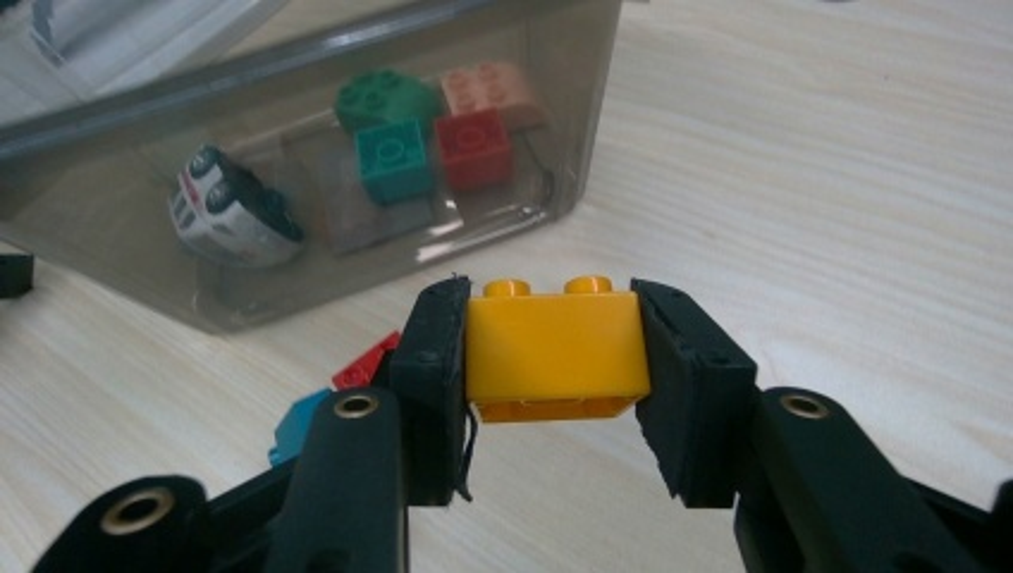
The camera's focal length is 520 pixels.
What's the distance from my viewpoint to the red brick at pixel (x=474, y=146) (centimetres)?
Approx. 17.8 cm.
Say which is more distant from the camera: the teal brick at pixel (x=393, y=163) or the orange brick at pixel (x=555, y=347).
The teal brick.
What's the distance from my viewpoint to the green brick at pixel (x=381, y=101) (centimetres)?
Approx. 14.6 cm.
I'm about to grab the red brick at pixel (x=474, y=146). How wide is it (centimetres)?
Approx. 2.5 cm.
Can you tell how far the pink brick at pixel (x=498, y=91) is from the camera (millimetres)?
Approx. 161 mm.
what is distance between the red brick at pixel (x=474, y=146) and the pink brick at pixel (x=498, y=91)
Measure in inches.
Approx. 0.9 in.
